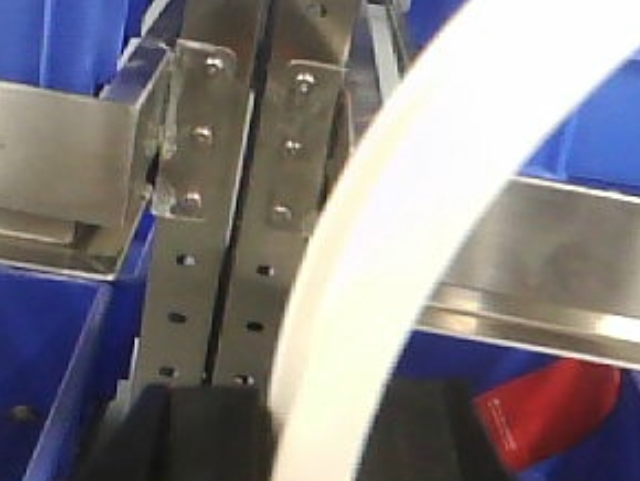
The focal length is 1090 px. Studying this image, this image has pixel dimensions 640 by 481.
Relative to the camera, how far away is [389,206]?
0.304ft

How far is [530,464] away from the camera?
4.180 feet

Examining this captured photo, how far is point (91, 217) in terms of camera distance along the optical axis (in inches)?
23.25

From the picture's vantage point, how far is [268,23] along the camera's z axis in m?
0.630

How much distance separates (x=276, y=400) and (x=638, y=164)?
0.577 metres

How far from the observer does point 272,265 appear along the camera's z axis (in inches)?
27.34

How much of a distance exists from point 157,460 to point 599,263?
0.528 metres

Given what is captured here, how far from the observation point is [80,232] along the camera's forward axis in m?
0.599

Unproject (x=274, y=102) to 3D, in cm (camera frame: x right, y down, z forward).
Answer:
(-2.6, -8.1, 63.9)

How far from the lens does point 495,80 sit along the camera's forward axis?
89mm

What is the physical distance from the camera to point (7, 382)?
120.2cm

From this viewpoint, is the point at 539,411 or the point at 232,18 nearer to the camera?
the point at 232,18

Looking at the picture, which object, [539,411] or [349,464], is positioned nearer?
[349,464]

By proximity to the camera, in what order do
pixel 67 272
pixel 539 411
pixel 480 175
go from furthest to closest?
1. pixel 539 411
2. pixel 67 272
3. pixel 480 175

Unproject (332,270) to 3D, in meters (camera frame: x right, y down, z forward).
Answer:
(0.001, 0.003, 0.097)

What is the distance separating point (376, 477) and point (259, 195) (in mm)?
579

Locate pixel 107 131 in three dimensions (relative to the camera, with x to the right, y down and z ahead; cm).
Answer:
(-11.2, -5.7, 56.7)

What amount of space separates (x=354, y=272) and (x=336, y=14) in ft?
1.813

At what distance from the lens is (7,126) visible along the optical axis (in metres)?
0.567

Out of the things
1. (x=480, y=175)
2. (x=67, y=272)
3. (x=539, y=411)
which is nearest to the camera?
(x=480, y=175)

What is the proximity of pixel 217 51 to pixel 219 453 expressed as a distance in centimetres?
53.3

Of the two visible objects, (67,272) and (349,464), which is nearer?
(349,464)

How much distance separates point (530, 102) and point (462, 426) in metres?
0.031
